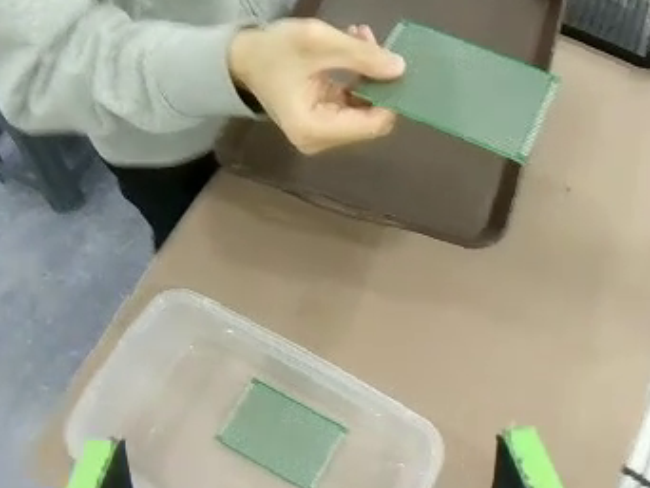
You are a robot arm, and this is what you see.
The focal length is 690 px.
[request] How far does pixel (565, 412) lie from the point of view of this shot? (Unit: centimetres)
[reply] About 72.3 centimetres
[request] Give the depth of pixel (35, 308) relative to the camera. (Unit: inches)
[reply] About 66.9 inches
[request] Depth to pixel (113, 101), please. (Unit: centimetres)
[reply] About 54.8 centimetres
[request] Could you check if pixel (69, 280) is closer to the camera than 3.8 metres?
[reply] Yep
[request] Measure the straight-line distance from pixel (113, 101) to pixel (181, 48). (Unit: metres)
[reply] About 0.086 metres
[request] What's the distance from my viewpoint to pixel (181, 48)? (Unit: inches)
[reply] About 19.9 inches
